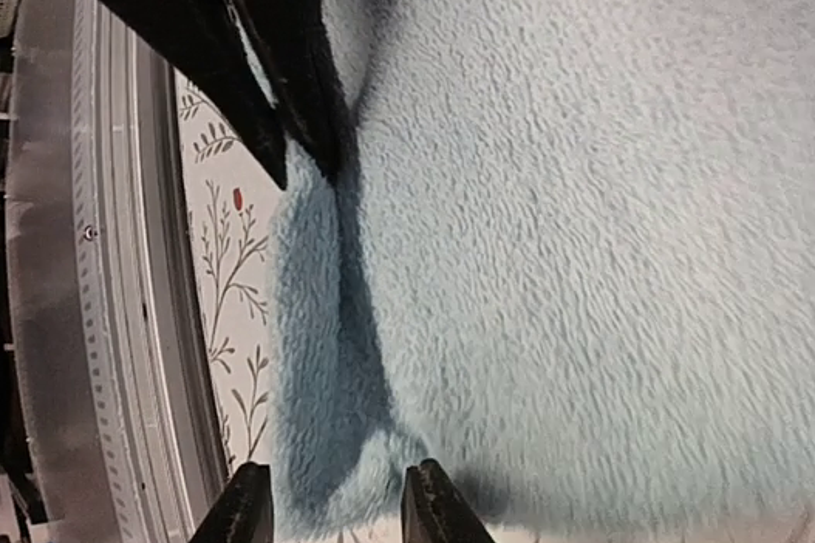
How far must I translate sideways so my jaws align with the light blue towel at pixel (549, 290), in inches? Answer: 1.5 inches right or so.
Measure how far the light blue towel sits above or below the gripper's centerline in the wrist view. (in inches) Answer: Target offset 1.5 inches up.
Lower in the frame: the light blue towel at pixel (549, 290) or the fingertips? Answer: The fingertips are lower in the frame.
